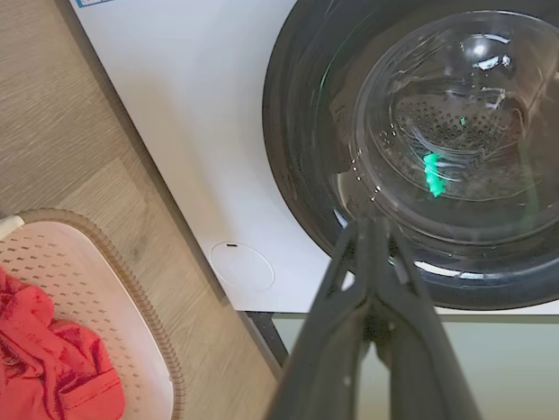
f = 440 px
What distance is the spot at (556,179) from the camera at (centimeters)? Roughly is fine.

46

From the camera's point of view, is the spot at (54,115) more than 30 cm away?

yes

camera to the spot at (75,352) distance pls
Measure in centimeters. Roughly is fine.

51

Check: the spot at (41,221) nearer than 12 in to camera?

no

